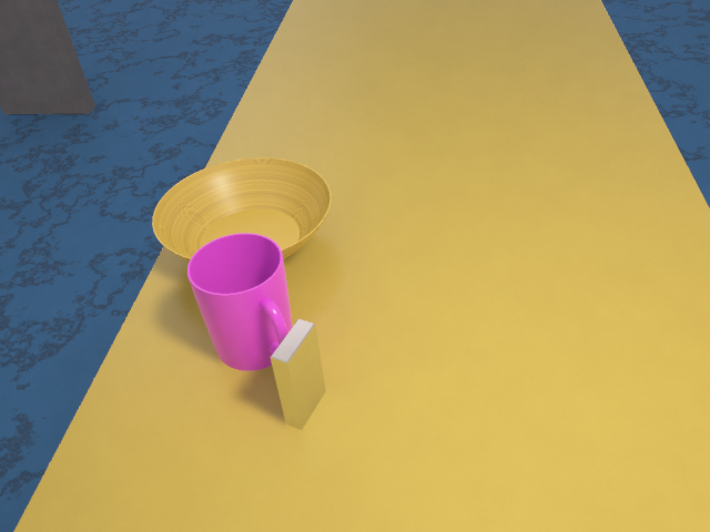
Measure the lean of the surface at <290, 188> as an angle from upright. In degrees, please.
42
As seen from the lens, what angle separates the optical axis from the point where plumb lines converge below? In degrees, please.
49
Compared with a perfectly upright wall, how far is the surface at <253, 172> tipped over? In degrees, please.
37
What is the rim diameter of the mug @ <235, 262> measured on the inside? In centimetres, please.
8
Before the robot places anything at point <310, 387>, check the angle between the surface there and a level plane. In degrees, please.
90
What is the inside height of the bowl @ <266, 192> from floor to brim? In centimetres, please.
5
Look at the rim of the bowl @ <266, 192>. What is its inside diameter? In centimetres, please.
19
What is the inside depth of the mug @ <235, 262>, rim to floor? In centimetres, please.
10
